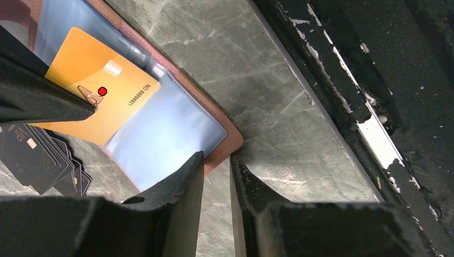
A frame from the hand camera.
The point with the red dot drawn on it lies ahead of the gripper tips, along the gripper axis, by 3.1 centimetres.
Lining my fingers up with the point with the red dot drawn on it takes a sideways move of 7.4 centimetres left.
